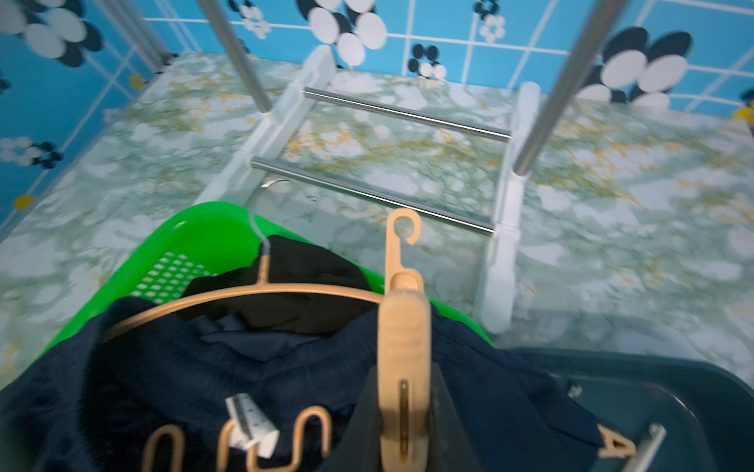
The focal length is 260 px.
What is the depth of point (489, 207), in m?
0.391
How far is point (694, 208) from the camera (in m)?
0.376
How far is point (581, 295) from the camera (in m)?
0.327
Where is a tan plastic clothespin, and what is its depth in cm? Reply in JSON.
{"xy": [404, 325], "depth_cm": 7.0}
